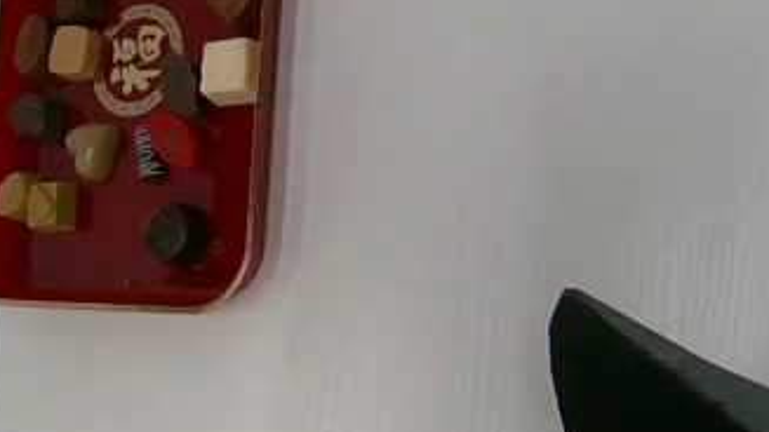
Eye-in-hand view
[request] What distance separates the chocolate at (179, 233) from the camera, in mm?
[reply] About 395 mm
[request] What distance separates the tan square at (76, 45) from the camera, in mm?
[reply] About 449 mm
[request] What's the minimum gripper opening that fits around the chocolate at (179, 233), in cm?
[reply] About 2.9 cm
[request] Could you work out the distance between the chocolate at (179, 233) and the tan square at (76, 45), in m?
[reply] About 0.119 m
